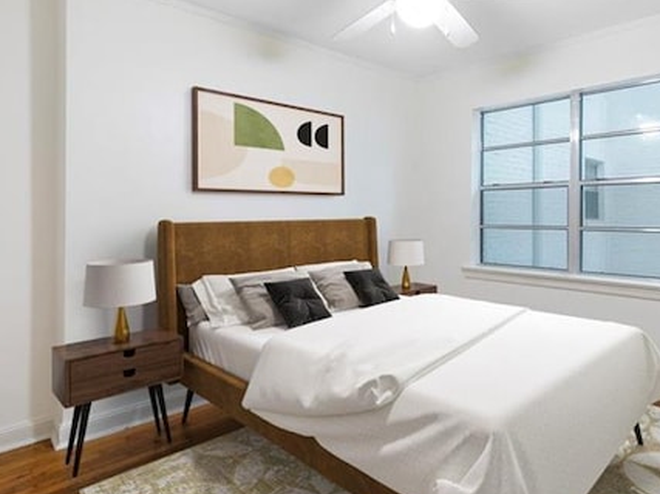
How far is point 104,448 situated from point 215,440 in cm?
63

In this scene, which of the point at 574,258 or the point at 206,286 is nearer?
the point at 206,286

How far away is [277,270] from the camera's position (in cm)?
346

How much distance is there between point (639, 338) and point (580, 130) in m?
2.06

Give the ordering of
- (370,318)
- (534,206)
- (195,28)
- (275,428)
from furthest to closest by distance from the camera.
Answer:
(534,206), (195,28), (370,318), (275,428)

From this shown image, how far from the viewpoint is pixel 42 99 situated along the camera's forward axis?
2881mm

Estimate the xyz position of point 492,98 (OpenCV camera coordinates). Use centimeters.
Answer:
(151, -138, 410)

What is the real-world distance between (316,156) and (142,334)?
193 cm

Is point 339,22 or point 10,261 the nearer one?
point 10,261

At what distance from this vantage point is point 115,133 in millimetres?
2975

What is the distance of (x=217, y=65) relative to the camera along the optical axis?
337 centimetres

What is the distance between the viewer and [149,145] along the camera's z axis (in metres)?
3.12

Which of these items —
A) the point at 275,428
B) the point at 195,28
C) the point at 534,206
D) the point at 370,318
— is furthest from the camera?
the point at 534,206

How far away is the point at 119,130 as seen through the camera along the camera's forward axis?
9.82 ft

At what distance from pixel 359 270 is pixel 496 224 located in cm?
167

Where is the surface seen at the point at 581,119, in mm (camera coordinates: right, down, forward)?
(2107, -1066, 3644)

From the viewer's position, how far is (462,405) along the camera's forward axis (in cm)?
157

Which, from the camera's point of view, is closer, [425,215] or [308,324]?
[308,324]

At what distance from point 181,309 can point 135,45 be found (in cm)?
171

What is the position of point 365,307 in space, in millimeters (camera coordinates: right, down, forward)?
(257, 418, 3227)

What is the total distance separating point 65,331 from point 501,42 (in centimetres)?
375

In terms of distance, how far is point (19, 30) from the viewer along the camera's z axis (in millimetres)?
2781

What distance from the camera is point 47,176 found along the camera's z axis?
9.61 feet
